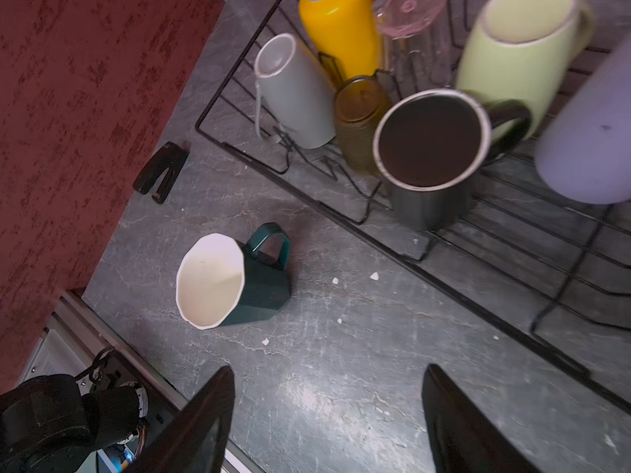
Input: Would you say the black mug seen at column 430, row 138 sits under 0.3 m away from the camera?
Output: Yep
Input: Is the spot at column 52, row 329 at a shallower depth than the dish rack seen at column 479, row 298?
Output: Nope
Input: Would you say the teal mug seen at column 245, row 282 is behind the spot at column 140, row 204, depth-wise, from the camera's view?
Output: Nope
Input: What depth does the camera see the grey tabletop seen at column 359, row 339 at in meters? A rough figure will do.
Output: 0.30 m
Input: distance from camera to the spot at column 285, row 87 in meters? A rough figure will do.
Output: 0.27 m
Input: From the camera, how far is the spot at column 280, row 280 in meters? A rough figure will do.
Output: 0.31 m
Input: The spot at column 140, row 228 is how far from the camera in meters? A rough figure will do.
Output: 0.50 m
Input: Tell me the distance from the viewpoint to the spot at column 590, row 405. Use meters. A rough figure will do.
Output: 0.21 m
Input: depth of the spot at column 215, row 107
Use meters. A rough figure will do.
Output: 0.50 m
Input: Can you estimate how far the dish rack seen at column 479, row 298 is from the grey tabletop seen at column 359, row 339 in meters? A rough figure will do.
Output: 0.13 m
